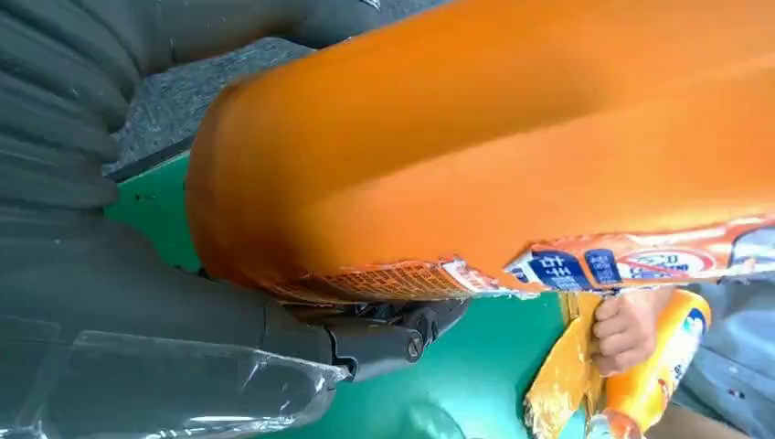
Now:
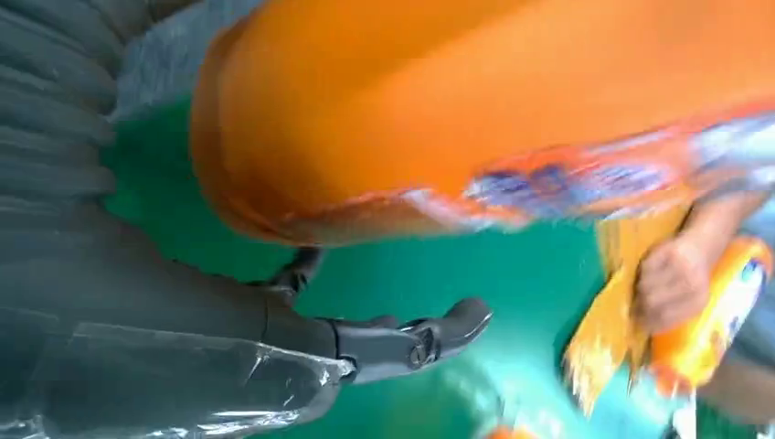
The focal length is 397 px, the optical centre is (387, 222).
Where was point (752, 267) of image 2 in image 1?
[692, 318]
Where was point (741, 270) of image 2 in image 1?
[683, 320]
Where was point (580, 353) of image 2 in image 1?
[541, 396]
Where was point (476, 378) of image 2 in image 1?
[442, 421]
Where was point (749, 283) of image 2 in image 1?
[691, 333]
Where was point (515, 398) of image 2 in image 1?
[480, 435]
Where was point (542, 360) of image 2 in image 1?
[505, 402]
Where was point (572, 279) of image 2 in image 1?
[534, 325]
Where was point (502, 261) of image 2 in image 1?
[471, 307]
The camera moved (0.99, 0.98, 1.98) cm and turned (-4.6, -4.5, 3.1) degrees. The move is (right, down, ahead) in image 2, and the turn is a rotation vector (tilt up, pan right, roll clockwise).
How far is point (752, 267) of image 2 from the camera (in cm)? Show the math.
Match in image 1: (692, 318)
Lens distortion: small
Corrected for the turn = (692, 318) rotated by (4.6, 4.5, -3.1) degrees = (744, 272)
Parallax in x = 744 - 752 = -8 px, too small to triangulate
Depth by eye ≈ 53.5 cm
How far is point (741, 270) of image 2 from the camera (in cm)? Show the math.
Match in image 1: (683, 320)
Lens distortion: small
Corrected for the turn = (683, 320) rotated by (4.6, 4.5, -3.1) degrees = (734, 274)
Parallax in x = 734 - 741 = -7 px, too small to triangulate
Depth by eye ≈ 52.9 cm
